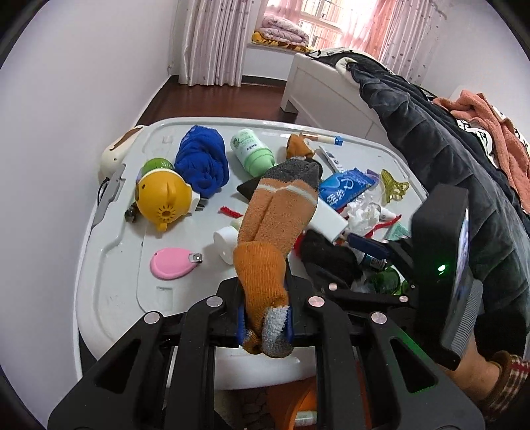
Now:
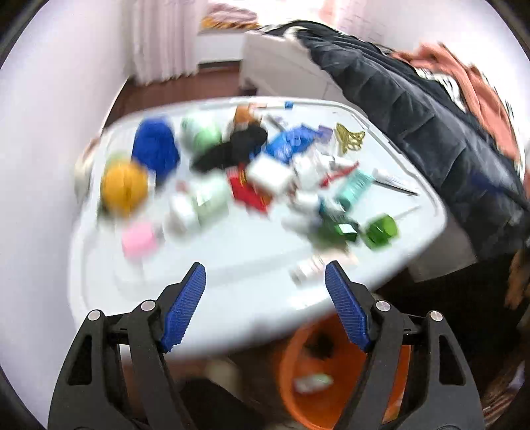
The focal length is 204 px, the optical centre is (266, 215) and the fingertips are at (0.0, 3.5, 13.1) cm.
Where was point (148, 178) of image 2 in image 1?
[192, 193]
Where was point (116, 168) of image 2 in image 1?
[160, 174]
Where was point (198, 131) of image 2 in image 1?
[250, 153]
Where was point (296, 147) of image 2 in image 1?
[348, 190]
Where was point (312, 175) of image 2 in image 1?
[362, 225]
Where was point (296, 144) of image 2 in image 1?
[349, 187]
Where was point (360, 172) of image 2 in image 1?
[401, 226]
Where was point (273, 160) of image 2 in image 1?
[328, 203]
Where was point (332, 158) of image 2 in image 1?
[378, 207]
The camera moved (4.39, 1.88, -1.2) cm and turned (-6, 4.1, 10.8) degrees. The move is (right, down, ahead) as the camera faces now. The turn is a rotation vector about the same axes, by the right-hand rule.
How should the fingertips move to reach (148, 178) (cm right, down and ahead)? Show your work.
In image 1: (192, 193)
Lens distortion: too large to triangulate
Depth by eye ≈ 22.0 cm
Right of the camera ≈ -14.6 cm
Down from the camera ≈ -4.6 cm
Offset = (right, down, depth) - fingertips = (-14.6, -4.6, 22.0) - (0.0, 3.5, 13.1) = (-14.6, -8.1, 8.9) cm
Between the fingers? no
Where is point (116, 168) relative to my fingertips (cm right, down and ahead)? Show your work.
In image 1: (160, 174)
Lens distortion: too large to triangulate
Depth by eye ≈ 18.6 cm
Right of the camera ≈ -17.4 cm
Down from the camera ≈ -5.4 cm
Offset = (right, down, depth) - fingertips = (-17.4, -5.4, 18.6) - (0.0, 3.5, 13.1) = (-17.4, -8.9, 5.5) cm
Between the fingers? no
